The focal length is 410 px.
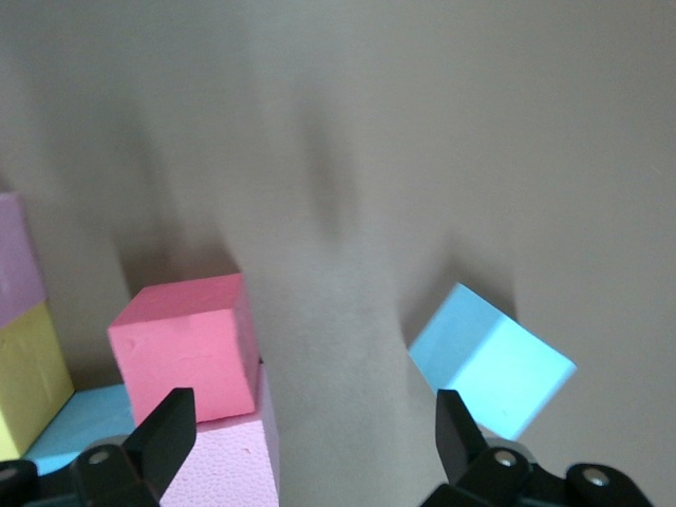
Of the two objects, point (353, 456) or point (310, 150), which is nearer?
point (310, 150)

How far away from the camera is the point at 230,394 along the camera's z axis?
20.6 centimetres

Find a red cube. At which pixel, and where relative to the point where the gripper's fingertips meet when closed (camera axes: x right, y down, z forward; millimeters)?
[185,343], offset (-65, -21, 32)

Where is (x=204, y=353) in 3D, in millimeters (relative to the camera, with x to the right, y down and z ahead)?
(-67, 46, 199)

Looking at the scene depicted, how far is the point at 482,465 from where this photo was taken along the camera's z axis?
0.334 feet

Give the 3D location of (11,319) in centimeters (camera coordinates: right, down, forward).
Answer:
(-16.7, 3.1, 20.6)

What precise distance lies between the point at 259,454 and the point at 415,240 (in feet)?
0.504

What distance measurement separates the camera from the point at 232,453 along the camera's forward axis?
20.3 centimetres

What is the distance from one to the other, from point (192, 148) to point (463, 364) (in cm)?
19.2

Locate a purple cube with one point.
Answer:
(16, 254)

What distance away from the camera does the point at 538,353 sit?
0.714 ft

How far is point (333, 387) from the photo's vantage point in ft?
0.922

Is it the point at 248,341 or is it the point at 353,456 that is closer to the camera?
the point at 248,341

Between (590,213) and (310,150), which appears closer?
(310,150)

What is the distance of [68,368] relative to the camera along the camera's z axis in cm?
25.0

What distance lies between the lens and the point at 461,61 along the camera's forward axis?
0.241m

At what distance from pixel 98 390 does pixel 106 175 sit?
0.440 ft

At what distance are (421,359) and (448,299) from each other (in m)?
0.045

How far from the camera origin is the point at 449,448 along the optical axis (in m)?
0.131
